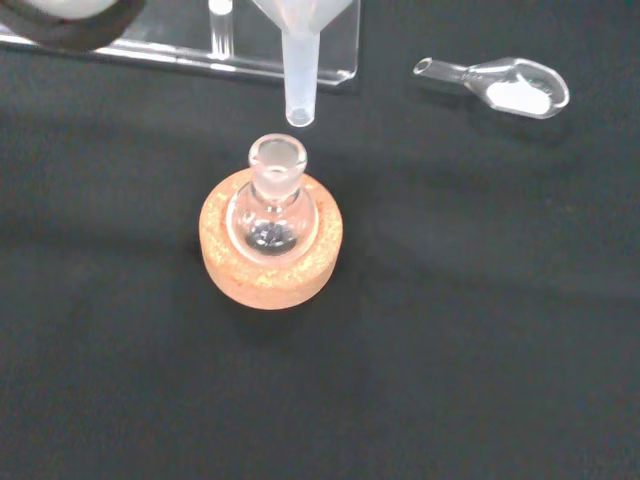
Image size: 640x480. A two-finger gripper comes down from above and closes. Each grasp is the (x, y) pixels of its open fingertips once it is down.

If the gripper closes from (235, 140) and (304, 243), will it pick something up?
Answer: Yes

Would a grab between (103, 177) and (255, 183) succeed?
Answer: No

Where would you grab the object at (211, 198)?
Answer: [[189, 228], [350, 164]]

